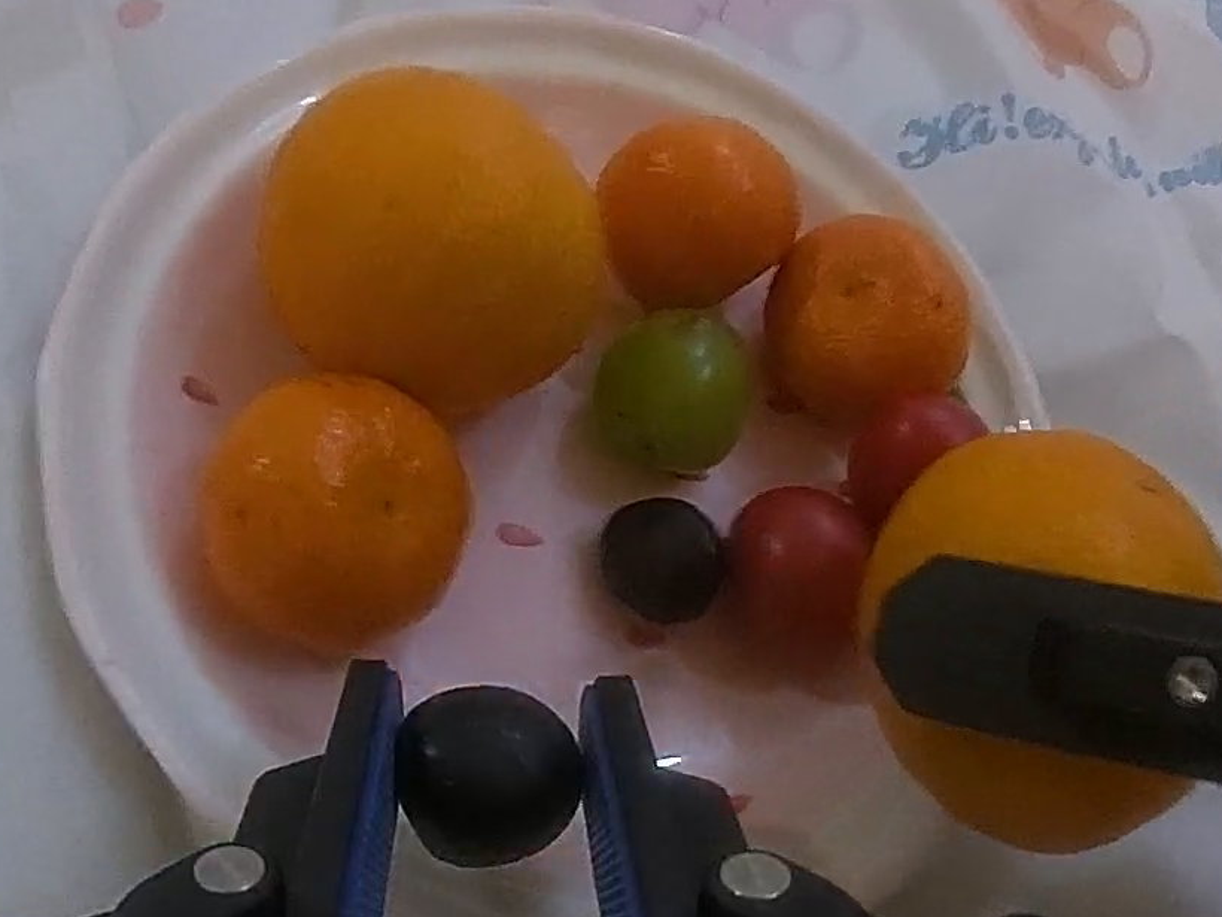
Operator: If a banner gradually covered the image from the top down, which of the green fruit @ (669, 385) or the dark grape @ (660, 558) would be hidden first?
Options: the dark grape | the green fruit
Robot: the green fruit
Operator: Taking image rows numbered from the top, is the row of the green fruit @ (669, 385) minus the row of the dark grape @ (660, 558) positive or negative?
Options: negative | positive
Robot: negative
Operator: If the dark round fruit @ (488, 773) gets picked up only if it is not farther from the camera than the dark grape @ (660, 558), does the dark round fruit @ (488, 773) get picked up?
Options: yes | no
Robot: yes
